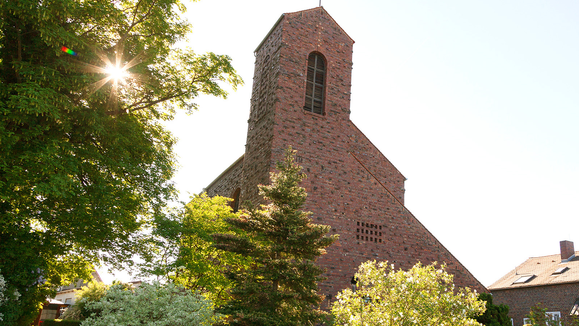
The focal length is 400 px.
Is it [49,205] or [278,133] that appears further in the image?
[278,133]

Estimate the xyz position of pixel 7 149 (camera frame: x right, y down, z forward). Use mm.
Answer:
(-7447, -348, 10461)

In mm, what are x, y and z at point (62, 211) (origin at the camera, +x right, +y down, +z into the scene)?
(-7051, 1511, 12320)

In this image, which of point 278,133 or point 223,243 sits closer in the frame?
point 223,243

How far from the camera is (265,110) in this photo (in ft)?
65.6

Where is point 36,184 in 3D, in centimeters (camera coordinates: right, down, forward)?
(-682, 59, 1070)

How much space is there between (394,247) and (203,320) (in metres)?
10.8

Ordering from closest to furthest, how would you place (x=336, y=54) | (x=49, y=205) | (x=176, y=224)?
(x=49, y=205), (x=176, y=224), (x=336, y=54)

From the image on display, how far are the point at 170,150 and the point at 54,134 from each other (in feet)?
17.1

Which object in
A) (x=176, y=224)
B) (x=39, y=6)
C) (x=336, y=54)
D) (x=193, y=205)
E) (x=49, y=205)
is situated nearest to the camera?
(x=39, y=6)

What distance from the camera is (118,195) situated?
44.8 ft

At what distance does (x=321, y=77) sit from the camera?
2097 centimetres

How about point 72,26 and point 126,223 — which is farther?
point 126,223

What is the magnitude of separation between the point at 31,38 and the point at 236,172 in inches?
577

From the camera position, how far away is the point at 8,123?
11523 millimetres

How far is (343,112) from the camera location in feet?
67.7

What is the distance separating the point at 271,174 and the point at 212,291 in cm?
525

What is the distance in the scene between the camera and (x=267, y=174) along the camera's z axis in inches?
705

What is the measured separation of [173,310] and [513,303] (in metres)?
26.1

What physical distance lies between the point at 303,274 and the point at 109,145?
7.72 meters

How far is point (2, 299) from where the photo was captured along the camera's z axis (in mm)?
11336

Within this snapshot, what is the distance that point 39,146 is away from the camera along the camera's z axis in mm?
10992

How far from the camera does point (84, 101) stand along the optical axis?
43.9 feet
